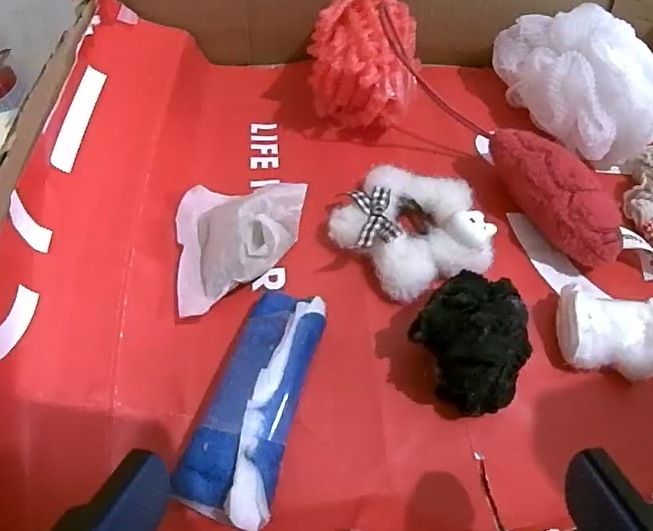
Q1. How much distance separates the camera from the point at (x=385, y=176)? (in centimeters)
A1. ~19.7 centimetres

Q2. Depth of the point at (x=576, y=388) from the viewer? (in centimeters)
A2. ~16.1 centimetres

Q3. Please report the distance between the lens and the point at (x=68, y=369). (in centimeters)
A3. ~13.6 centimetres

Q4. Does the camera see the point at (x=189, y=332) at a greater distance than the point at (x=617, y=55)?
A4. no

